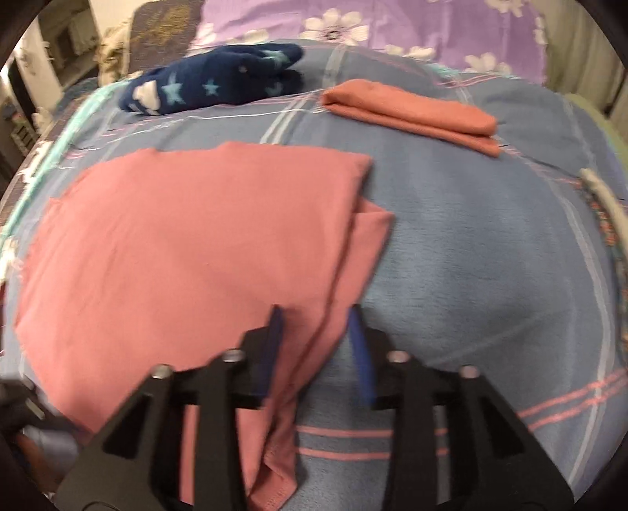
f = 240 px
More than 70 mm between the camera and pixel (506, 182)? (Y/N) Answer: Y.
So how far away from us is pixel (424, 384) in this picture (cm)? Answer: Its depth is about 6.2 cm.
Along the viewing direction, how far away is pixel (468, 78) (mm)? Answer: The depth is 402 mm.
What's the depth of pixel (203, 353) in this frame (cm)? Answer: Around 11.9 cm.
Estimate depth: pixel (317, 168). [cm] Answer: Maybe 17.2 cm.
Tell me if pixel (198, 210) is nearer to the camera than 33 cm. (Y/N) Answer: Y.
